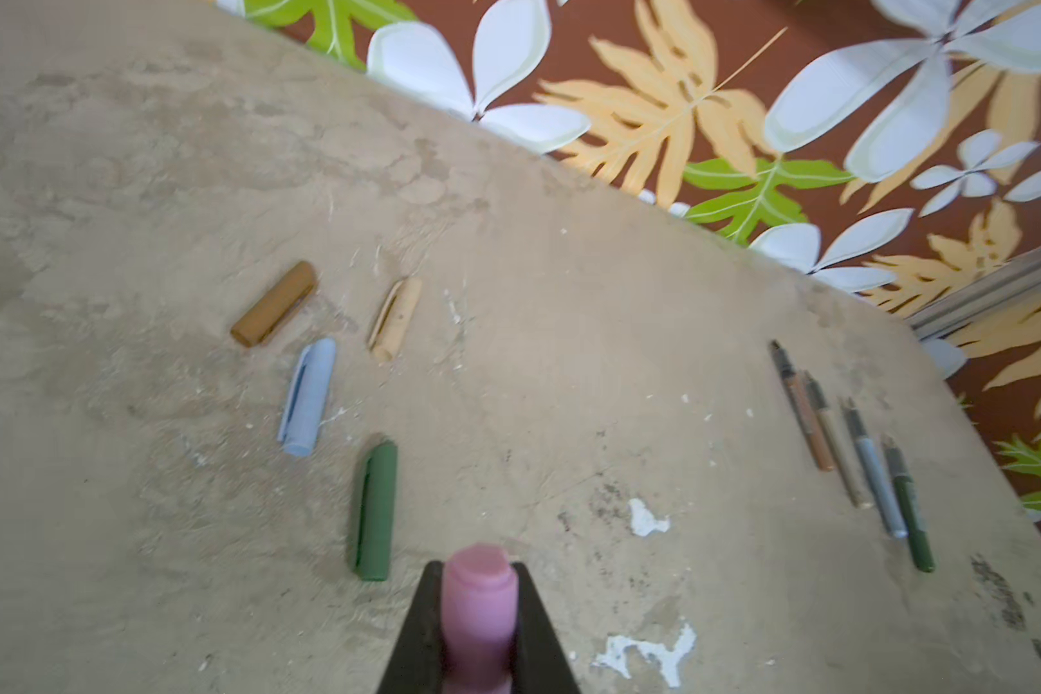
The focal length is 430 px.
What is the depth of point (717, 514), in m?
0.293
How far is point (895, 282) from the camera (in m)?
0.603
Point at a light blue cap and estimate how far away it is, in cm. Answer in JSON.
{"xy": [308, 396], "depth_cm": 21.1}
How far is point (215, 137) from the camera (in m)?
0.281
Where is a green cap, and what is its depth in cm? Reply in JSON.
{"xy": [376, 511], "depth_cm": 19.7}
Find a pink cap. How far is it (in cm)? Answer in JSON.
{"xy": [477, 605], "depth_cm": 7.3}
